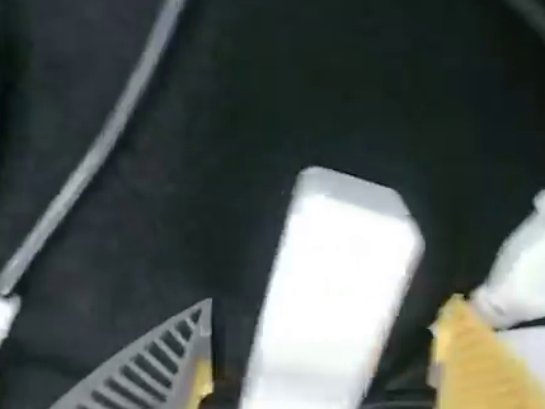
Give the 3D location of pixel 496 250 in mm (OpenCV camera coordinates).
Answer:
(47, 10, 124)

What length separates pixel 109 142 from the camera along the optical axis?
0.113 m

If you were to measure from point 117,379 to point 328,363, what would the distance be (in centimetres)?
3.7

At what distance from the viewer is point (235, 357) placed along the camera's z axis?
131 mm

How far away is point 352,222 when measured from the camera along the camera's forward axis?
95 millimetres

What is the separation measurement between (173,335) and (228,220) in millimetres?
27

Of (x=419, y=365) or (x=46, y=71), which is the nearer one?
(x=46, y=71)

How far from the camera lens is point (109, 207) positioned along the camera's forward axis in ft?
0.391

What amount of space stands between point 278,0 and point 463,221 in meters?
0.058

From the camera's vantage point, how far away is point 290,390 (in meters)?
0.107

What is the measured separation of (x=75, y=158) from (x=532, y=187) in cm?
9.3

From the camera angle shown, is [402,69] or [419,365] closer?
[402,69]

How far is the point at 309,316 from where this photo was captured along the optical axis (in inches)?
3.99

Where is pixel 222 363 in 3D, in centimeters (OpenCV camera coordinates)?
(-1.1, 3.7, 13.2)

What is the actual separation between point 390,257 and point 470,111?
0.038 m

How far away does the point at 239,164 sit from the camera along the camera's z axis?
0.117 m

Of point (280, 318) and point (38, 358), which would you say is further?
point (38, 358)

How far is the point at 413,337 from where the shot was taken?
0.130m

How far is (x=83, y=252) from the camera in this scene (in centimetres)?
12.2

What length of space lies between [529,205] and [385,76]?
4.1 centimetres

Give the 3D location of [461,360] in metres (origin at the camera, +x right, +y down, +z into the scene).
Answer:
(0.032, 0.027, 0.099)
